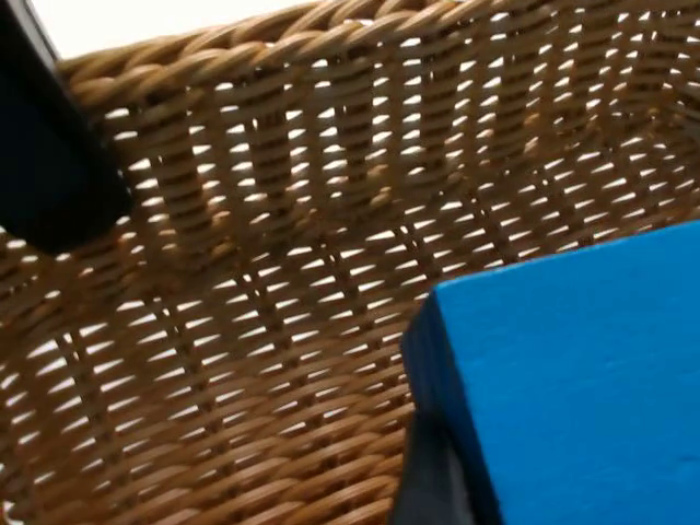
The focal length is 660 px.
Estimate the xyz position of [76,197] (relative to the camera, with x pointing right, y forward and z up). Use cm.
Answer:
(-6.0, 14.8, 1.9)

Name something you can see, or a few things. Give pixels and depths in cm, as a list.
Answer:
- blue cube (568,372): 9.8 cm

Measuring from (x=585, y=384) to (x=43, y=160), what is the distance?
11.2 cm

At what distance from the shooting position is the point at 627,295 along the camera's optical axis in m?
0.10

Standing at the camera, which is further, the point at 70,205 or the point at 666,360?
the point at 70,205

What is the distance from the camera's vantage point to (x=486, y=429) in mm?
94

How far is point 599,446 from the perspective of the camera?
0.09 m

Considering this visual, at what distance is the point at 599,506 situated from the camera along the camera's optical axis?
91mm

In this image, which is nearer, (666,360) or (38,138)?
(666,360)

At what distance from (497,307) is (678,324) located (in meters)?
0.03

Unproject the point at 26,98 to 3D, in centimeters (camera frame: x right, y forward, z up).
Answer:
(-6.1, 12.7, 3.4)

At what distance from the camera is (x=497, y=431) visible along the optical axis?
0.308 ft

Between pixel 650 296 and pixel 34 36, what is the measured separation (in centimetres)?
11.9

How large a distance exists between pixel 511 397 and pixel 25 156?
0.346 ft

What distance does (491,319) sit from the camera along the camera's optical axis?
10.0cm

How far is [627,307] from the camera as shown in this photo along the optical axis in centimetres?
10.1

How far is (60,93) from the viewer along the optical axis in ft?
0.42
